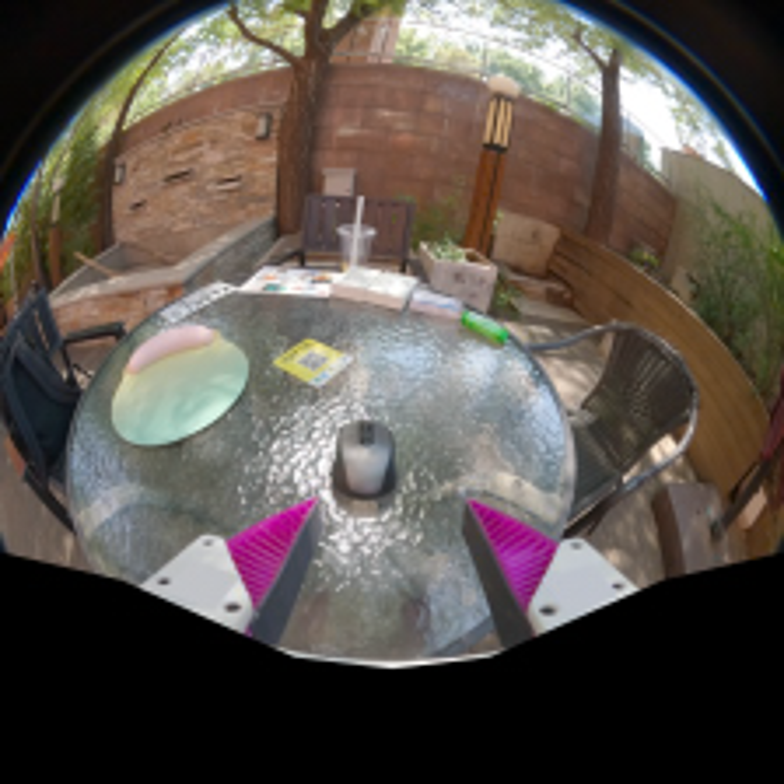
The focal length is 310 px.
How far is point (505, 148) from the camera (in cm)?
158.6
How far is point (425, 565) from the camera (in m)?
0.234
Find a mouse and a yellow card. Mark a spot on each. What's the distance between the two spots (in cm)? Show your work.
Mouse: at (362, 467), depth ≈ 27.2 cm
Yellow card: at (313, 362), depth ≈ 42.5 cm
Offset across the image ≈ 13.9 cm
Depth offset = 42.5 - 27.2 = 15.3 cm
Distance = sqrt(offset across the image^2 + depth offset^2) = sqrt(13.9^2 + 15.3^2) = 20.7 cm
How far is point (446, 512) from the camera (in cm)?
27.7
